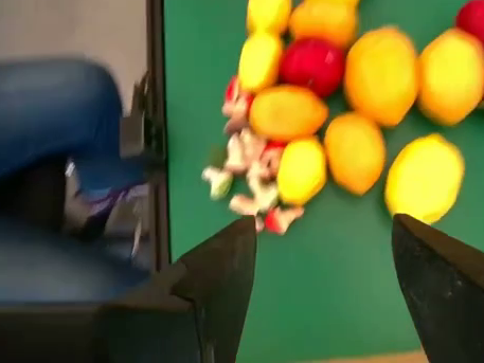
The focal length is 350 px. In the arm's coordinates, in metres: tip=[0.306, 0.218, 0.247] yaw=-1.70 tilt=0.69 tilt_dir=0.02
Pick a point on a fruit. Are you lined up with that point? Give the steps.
Fruit: pixel (381, 75)
Where the gripper would land, going straight down: (334, 269)
Error right in the picture: about 0.052 m
Error up in the picture: about 0.179 m
Picture right, in the arm's axes = (cos(yaw), sin(yaw)) = (cos(-1.70), sin(-1.70)) = (-0.129, -0.992)
Picture up, in the arm's axes = (-sin(yaw), cos(yaw)) = (0.992, -0.129)
Move = error right * picture right + error up * picture up = 0.052 * (-0.129, -0.992) + 0.179 * (0.992, -0.129) = (0.171, -0.075) m
Goal = tip + move = (0.306, 0.218) + (0.171, -0.075) = (0.477, 0.143) m
Length of the move = sqrt(0.171^2 + (-0.075)^2) = 0.187 m
Lined up (within 0.02 m)? 0.187 >= 0.02, so no
